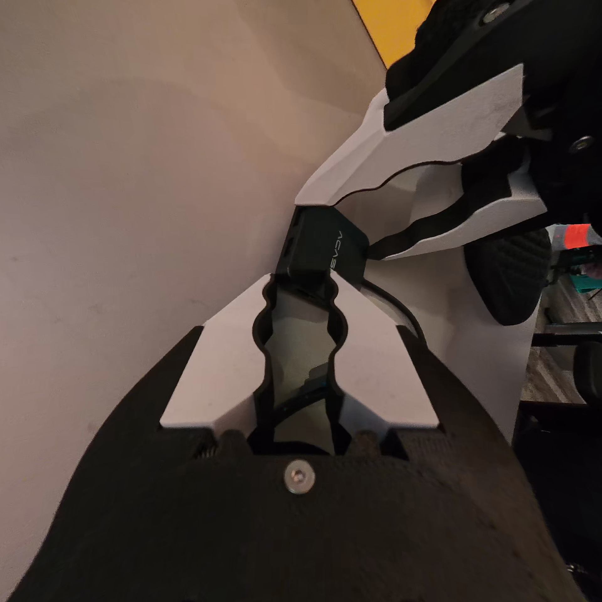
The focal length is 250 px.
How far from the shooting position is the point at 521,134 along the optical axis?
0.337ft

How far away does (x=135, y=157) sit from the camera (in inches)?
5.04

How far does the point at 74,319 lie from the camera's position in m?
0.109

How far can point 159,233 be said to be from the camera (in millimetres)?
129

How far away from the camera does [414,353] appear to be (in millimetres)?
82

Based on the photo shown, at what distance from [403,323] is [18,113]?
0.249 meters

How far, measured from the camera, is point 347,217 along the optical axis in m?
0.193

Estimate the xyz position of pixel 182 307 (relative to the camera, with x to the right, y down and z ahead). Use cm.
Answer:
(-6.1, 0.3, 13.0)

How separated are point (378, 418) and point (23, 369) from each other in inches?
5.26

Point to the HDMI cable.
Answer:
(303, 400)

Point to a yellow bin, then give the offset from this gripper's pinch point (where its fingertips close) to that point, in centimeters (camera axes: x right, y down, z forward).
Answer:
[391, 29], offset (7.8, -22.1, 6.9)

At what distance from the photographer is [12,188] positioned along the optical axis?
0.342 feet

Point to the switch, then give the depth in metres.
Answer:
(319, 241), 0.151 metres

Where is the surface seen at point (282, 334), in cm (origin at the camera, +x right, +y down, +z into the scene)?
(-1.2, 2.0, 15.5)

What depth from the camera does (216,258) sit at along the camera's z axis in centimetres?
14.1

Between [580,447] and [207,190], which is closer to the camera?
[207,190]

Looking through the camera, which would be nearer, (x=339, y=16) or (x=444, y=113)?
(x=444, y=113)

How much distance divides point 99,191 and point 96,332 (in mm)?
66

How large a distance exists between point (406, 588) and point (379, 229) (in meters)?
0.206

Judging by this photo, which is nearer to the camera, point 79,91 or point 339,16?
point 79,91
